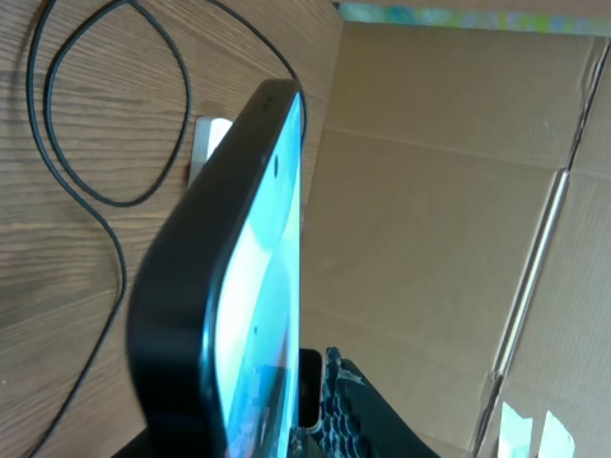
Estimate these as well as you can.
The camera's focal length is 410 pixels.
> Estimate the true distance between point column 439, row 150 and point column 523, row 258. Measure in inches.
Approximately 9.7 inches.
> How far is point column 406, row 358 away from point column 582, row 223, in inches?
Roughly 15.6 inches.
> how far point column 570, row 83 from point column 383, row 199
Measure in inches.
It's about 14.5 inches.
> depth of point column 582, row 223
Measure in inches.
The camera is 28.3 inches from point column 582, row 223.
> Could you check which is nearer to the camera, point column 406, row 358 or point column 570, row 83?
Closer: point column 570, row 83
